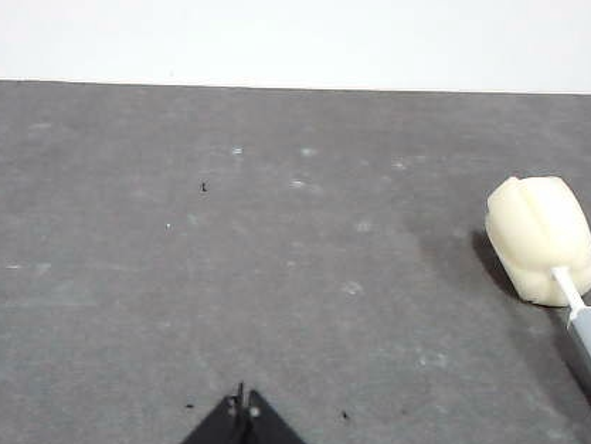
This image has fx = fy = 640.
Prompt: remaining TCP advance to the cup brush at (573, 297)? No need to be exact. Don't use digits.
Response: two hundred eight millimetres

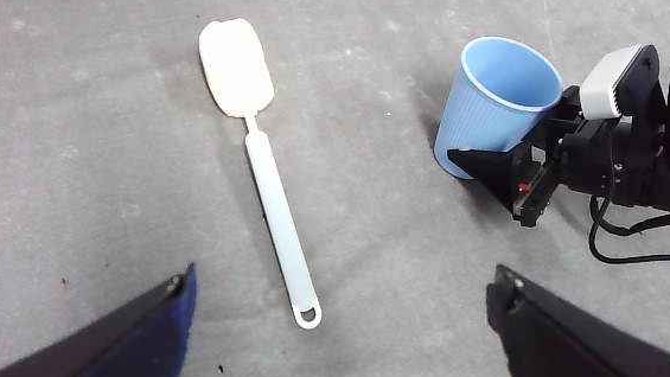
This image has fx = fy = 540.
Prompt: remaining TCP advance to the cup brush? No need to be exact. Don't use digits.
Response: two hundred ninety-four millimetres

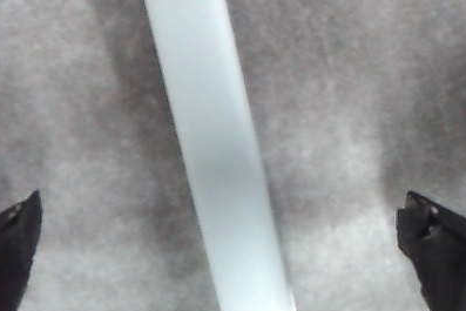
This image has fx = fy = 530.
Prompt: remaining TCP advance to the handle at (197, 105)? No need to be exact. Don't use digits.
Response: seven millimetres

